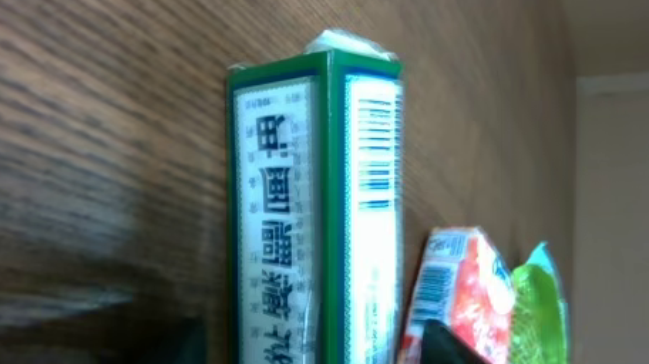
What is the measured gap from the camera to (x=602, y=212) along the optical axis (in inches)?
26.25

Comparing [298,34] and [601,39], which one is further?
[601,39]

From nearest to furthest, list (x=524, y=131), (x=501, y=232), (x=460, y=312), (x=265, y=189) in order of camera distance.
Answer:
1. (x=265, y=189)
2. (x=460, y=312)
3. (x=501, y=232)
4. (x=524, y=131)

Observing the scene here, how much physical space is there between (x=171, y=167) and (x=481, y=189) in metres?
0.224

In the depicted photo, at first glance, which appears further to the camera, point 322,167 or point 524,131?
point 524,131

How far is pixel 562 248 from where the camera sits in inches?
21.68

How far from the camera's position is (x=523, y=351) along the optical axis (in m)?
0.235

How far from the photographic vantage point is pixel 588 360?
2.056 feet

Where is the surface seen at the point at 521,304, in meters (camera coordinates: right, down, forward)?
(0.101, 0.063, 0.242)

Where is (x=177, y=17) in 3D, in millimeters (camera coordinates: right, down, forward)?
(-31, -35, 96)

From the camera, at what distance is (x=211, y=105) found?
104 mm

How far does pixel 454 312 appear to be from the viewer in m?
0.175

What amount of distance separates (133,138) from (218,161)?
2.2cm

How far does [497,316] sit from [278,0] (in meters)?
0.149

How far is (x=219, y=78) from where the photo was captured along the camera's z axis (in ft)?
0.347

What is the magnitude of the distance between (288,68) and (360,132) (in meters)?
0.018

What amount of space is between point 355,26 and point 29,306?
126mm

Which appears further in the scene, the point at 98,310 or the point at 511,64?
the point at 511,64

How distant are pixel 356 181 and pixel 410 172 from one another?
11.3 cm

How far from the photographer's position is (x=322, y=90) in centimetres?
8.1

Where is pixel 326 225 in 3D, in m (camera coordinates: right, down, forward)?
(0.000, 0.008, 0.082)

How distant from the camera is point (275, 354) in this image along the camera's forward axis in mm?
91

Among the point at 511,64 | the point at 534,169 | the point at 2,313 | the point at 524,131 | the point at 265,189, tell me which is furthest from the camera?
the point at 534,169
